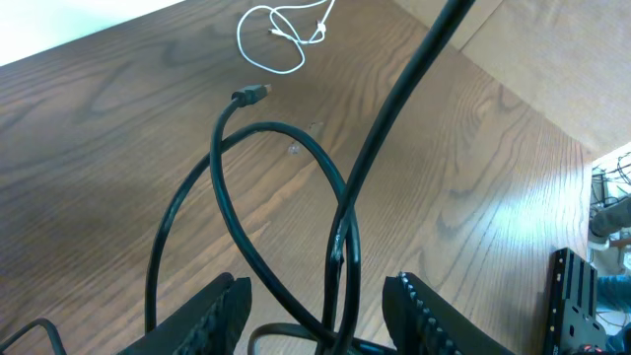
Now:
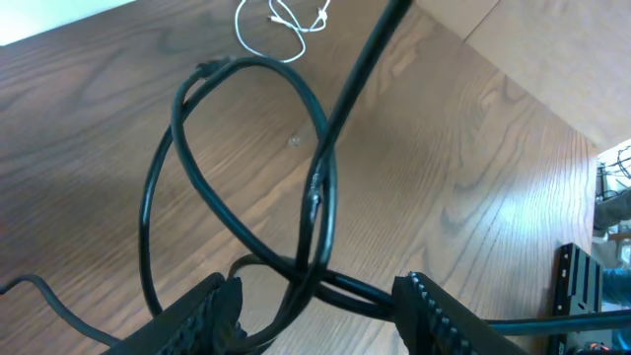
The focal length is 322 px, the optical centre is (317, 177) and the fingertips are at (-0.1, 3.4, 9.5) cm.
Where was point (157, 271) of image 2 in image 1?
[163, 273]
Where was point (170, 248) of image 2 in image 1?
[174, 251]
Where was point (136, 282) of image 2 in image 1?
[141, 286]
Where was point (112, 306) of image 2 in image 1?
[121, 305]
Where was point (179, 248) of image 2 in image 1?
[184, 252]
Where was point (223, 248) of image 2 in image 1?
[224, 252]
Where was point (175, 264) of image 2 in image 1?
[180, 267]
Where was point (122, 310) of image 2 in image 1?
[130, 310]
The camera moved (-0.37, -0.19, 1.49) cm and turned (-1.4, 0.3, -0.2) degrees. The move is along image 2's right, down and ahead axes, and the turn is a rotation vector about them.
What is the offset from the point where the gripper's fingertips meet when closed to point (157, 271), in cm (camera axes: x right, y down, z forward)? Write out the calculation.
Match in image 1: (163, 273)
Lens distortion: small
Corrected for the turn = (163, 273) rotated by (1.4, -0.3, 0.2) degrees = (162, 264)
Parallax in y = 264 - 271 = -7 px, too small to triangulate
Depth ≈ 30.4 cm
Right of the camera ≈ -15.3 cm
Down from the camera ≈ 9.0 cm
From the fingertips = (right, down, depth) - fingertips = (-15.3, 9.0, 30.4) - (-0.1, 3.4, 9.5) = (-15.2, 5.6, 20.9) cm
Between the fingers? no
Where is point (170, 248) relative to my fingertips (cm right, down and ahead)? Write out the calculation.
Match in image 1: (174, 251)
Lens distortion: small
Corrected for the turn = (174, 251) rotated by (1.4, -0.3, 0.2) degrees = (172, 242)
Parallax in y = 242 - 248 = -6 px, too small to triangulate
Depth ≈ 31.8 cm
Right of the camera ≈ -14.7 cm
Down from the camera ≈ 7.0 cm
From the fingertips = (right, down, depth) - fingertips = (-14.7, 7.0, 31.8) - (-0.1, 3.4, 9.5) = (-14.6, 3.6, 22.3) cm
Between the fingers? no
